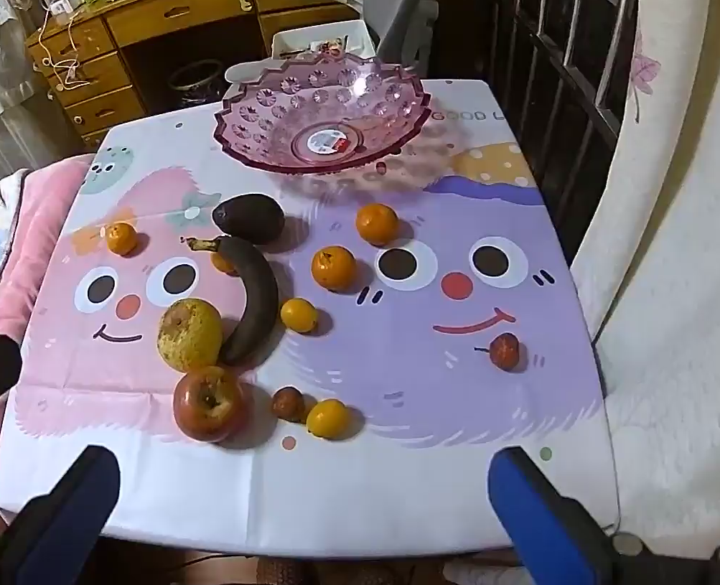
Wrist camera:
<question>What's the depth of the spot at pixel 268,371 in this frame, in metres?</question>
<answer>0.403 m</answer>
<question>If I'm looking through this camera, how far away is the spot at pixel 305,6, in metres?</question>
<answer>1.132 m</answer>
<question>Depth-wise, which is further back, the spot at pixel 205,441 or the spot at pixel 225,140?</question>
<answer>the spot at pixel 225,140</answer>
<question>Determine the distance from the spot at pixel 436,328 to the spot at pixel 73,120. Answer in metres.</question>
<answer>1.643 m</answer>
<question>How far is the spot at pixel 436,328 from where the picture was taken, in metres?</question>
<answer>0.417 m</answer>
<question>How far is the spot at pixel 373,204 from where the picture was taken, in metres?</question>
<answer>0.464 m</answer>
